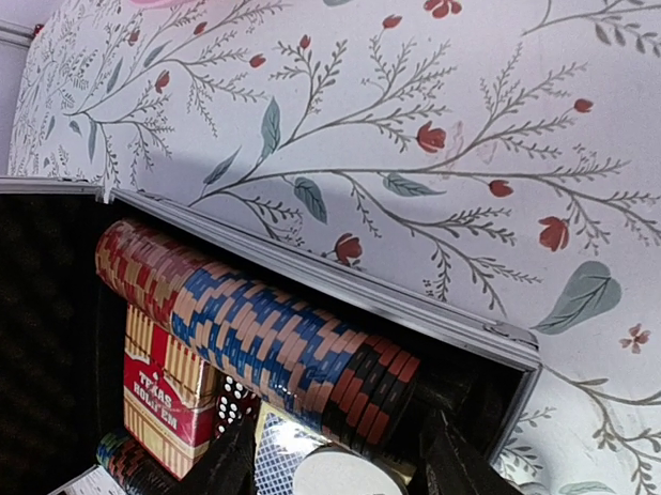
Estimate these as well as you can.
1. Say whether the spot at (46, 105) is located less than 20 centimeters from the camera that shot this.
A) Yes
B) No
B
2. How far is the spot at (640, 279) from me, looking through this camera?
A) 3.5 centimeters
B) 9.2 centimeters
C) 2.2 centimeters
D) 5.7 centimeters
B
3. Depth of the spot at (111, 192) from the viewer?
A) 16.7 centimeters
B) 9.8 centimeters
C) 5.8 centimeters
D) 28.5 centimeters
A
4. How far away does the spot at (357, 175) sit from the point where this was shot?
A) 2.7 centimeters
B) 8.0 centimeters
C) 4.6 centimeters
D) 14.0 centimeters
D
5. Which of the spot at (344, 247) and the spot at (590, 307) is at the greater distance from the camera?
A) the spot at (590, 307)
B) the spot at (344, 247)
B
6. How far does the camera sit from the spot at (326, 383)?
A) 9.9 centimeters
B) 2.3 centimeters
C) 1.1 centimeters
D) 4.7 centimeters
A
